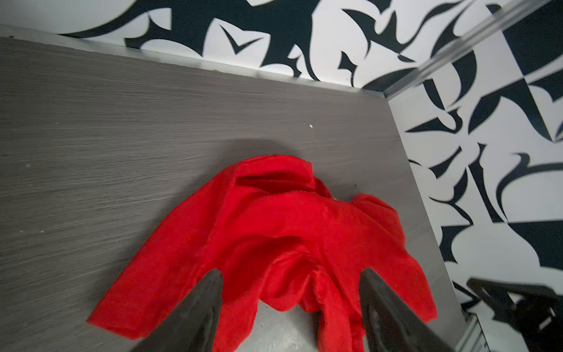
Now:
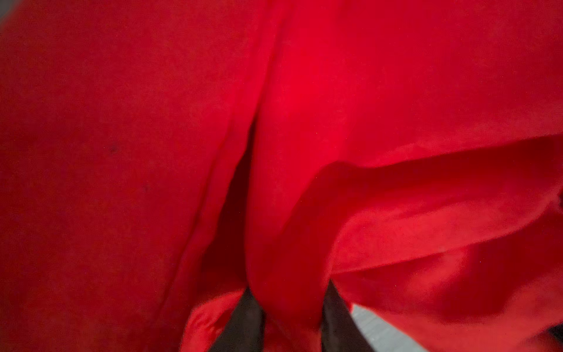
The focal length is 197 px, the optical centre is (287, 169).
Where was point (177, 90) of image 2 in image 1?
[194, 239]
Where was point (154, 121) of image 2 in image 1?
[187, 247]
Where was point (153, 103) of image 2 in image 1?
[187, 243]
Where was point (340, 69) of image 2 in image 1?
[238, 230]
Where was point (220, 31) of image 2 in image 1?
[207, 225]
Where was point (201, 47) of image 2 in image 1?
[202, 229]
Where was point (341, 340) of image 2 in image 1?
on the gripper
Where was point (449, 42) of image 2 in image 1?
[264, 222]
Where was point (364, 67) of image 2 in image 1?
[244, 229]
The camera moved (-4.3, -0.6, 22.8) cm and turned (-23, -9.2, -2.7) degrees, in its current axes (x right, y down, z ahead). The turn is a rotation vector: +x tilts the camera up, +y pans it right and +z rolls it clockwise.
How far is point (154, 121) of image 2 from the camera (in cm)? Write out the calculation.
Match in image 1: (187, 247)
Lens distortion: small
With the camera's turn undone = (187, 247) rotated by (23, 9.2, 2.7) degrees = (228, 159)
Disparity in x = 228 - 154 = 74 px
Pixels from centre = 228 - 287 = -59 px
Depth = (focal length × move right - pixels from centre × move ahead) / disparity = (197 × (-4.3) - (-59) × 22.8) / 74 = (-847.1 - (-1345.2)) / 74 = 498.1 / 74 = 6.7 cm
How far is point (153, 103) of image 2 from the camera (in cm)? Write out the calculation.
Match in image 1: (187, 243)
Lens distortion: small
With the camera's turn undone = (187, 243) rotated by (23, 9.2, 2.7) degrees = (228, 155)
Disparity in x = 228 - 153 = 75 px
Pixels from centre = 228 - 287 = -59 px
Depth = (focal length × move right - pixels from centre × move ahead) / disparity = (197 × (-4.3) - (-59) × 22.8) / 75 = (-847.1 - (-1345.2)) / 75 = 498.1 / 75 = 6.6 cm
